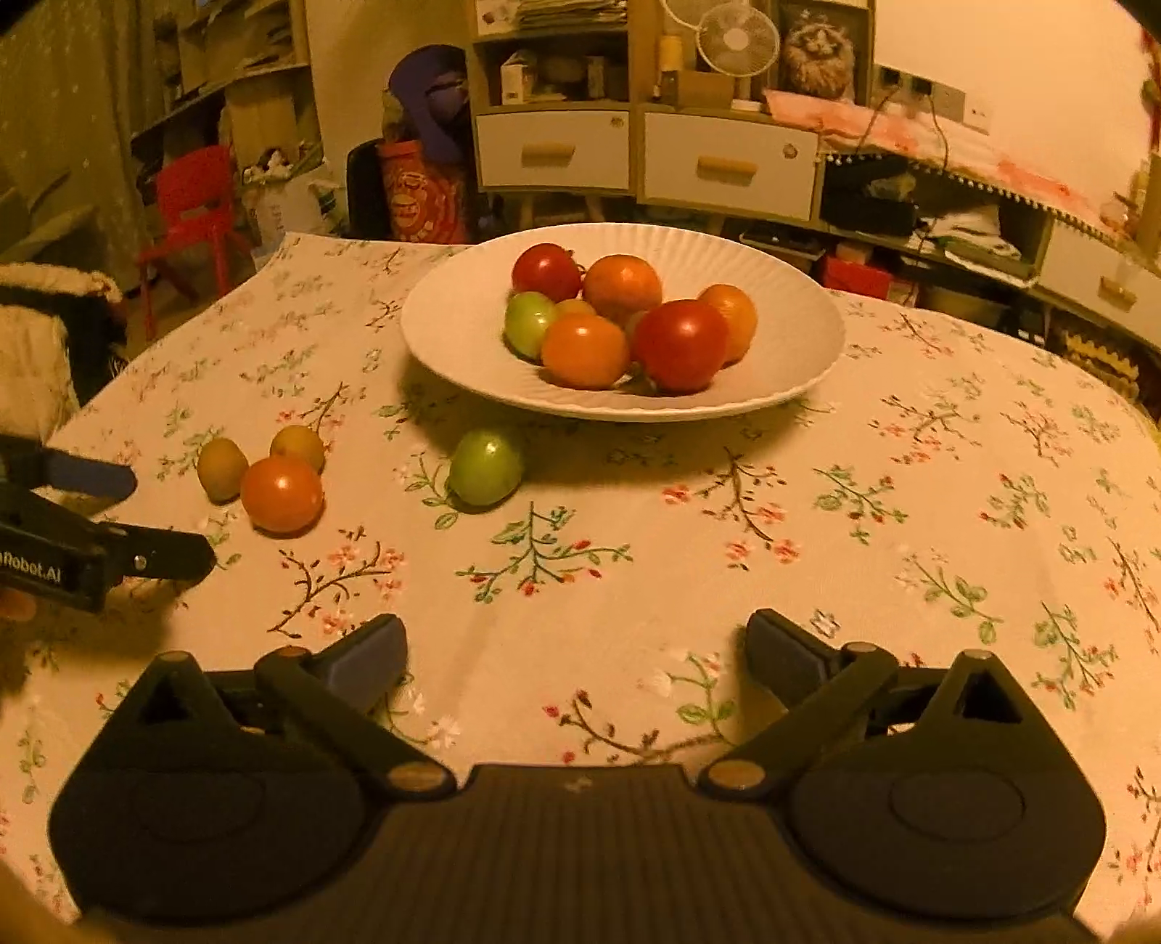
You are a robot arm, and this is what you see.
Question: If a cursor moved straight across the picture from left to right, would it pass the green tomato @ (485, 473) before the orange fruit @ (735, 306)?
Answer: yes

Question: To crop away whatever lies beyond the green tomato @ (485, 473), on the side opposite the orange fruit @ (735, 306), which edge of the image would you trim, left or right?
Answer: left

